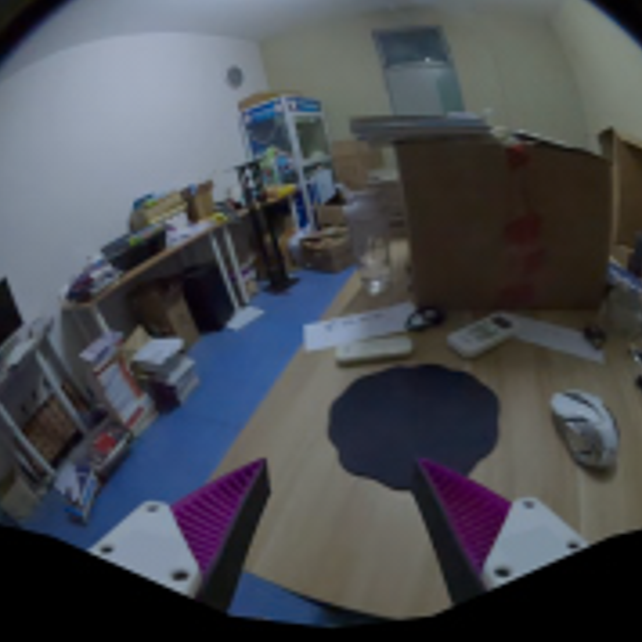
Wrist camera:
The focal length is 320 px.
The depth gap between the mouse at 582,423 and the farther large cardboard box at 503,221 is 0.2 metres.
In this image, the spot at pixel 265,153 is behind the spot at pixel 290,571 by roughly 2.9 metres.
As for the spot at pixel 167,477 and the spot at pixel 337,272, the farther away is the spot at pixel 337,272.
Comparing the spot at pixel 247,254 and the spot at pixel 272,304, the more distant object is the spot at pixel 247,254.
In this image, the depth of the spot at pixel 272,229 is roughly 2.6 metres.
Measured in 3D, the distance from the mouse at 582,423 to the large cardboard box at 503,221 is 0.3 metres.
